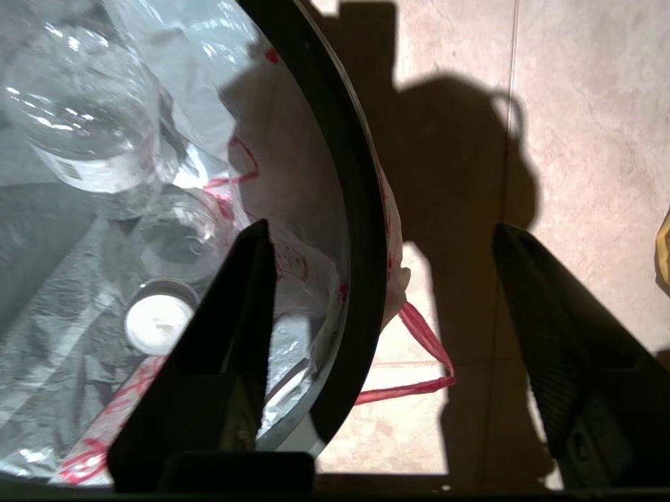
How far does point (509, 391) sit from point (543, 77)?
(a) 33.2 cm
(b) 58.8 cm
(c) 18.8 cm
a
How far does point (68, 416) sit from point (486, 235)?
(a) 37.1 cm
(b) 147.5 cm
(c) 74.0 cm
a
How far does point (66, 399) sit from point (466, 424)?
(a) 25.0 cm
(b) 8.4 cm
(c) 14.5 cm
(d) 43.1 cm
d
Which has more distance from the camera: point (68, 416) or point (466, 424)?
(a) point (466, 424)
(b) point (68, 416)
a
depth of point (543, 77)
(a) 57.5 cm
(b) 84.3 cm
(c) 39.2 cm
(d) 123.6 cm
c
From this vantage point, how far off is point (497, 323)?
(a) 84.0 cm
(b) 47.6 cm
b
